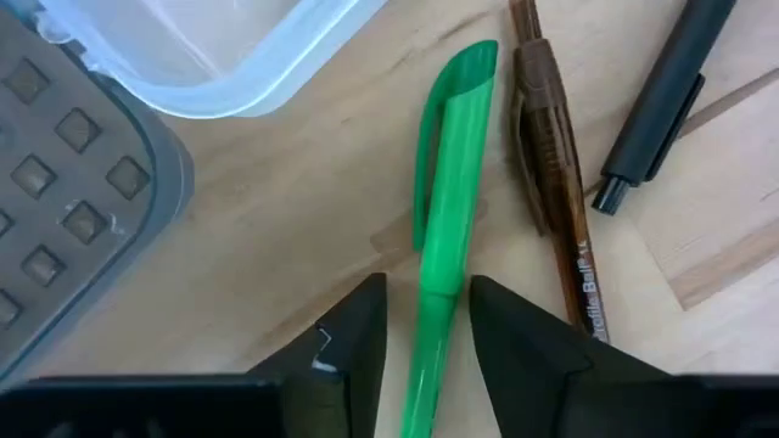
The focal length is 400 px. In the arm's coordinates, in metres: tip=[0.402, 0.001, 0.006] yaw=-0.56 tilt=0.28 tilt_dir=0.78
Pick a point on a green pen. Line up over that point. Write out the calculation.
Green pen: pixel (444, 231)
Spot straight below the gripper: (429, 291)
Offset right in the image: about 0.002 m
Offset up in the image: about 0.018 m
Image right, in the arm's axes = (cos(yaw), sin(yaw)) = (cos(-0.56), sin(-0.56)) = (0.847, -0.531)
Image up, in the arm's axes = (-sin(yaw), cos(yaw)) = (0.531, 0.847)
Move = offset right * image right + offset up * image up = 0.002 * (0.847, -0.531) + 0.018 * (0.531, 0.847) = (0.011, 0.014) m
Target = tip + move = (0.402, 0.001) + (0.011, 0.014) = (0.413, 0.015) m
Distance to move = sqrt(0.011^2 + 0.014^2) = 0.018 m
Lined up before the move (within 0.02 m)? 0.018 < 0.02, so yes
